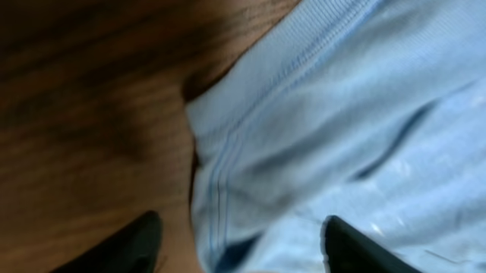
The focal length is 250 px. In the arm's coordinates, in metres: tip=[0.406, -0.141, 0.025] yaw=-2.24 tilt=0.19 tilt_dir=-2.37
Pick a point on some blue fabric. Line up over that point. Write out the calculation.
Blue fabric: pixel (338, 121)
Spot straight below the gripper: (229, 175)
Error right in the image ≈ 0.053 m
Error up in the image ≈ 0.024 m
Image right, in the arm's axes = (cos(yaw), sin(yaw)) = (cos(-2.24), sin(-2.24)) = (-0.620, -0.784)
Image up, in the arm's axes = (-sin(yaw), cos(yaw)) = (0.784, -0.620)
Move = error right × image right + error up × image up = 0.053 × (-0.620, -0.784) + 0.024 × (0.784, -0.620) = (-0.014, -0.056) m
Target = tip + move = (0.406, -0.141) + (-0.014, -0.056) = (0.392, -0.197) m
Distance to move = √((-0.014)² + (-0.056)²) = 0.058 m
Lined up before the move (within 0.02 m)? 0.058 ≥ 0.02, so no
